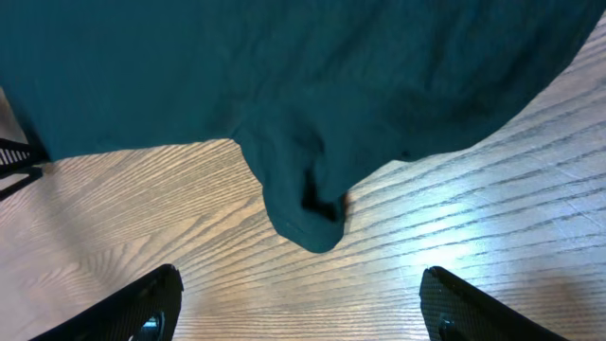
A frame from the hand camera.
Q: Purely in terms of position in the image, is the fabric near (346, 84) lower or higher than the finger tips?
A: Higher.
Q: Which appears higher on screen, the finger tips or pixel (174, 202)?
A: Pixel (174, 202).
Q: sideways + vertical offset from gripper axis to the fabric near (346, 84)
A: 2.7 centimeters right; 4.0 centimeters up.
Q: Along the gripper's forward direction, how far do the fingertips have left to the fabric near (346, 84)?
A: 12.0 centimeters.
